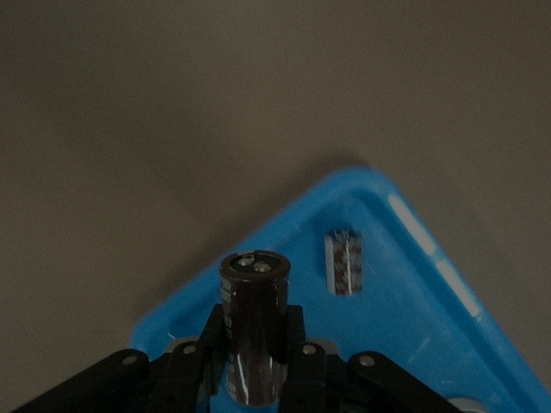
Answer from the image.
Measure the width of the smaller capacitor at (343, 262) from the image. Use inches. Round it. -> 1 inch.
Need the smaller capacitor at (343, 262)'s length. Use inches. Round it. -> 2 inches.
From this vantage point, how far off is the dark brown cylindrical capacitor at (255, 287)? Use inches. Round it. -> 5 inches.
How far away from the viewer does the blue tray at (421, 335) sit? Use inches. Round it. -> 12 inches.
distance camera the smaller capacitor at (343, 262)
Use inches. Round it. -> 10 inches.
